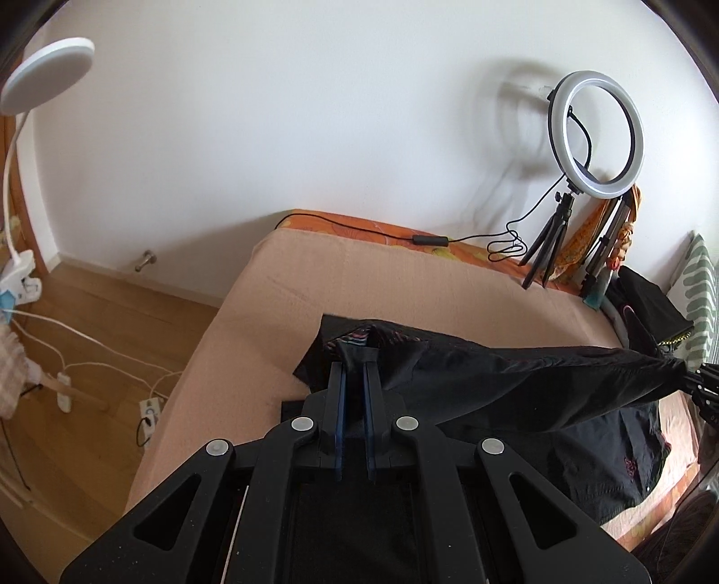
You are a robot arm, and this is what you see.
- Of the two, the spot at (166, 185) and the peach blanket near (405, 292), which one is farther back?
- the spot at (166, 185)
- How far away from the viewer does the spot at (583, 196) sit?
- around 441 millimeters
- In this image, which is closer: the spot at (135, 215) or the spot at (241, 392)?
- the spot at (241, 392)
